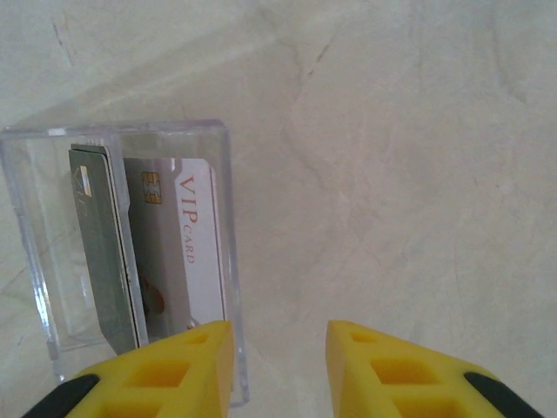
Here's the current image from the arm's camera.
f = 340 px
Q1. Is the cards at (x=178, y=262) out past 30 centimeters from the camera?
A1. no

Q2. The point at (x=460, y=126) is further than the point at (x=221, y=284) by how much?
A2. That's about 8.4 centimeters.

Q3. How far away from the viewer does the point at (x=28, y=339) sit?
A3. The point at (x=28, y=339) sits about 15.9 centimeters away.

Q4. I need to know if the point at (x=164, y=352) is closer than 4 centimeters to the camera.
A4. no

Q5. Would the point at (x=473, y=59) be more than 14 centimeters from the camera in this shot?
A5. yes

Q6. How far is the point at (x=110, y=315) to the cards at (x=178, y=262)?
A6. That's roughly 3.9 centimeters.

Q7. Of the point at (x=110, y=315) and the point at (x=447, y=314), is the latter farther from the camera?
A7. yes

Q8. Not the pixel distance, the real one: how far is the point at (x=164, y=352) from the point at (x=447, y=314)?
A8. I get 21.9 centimeters.

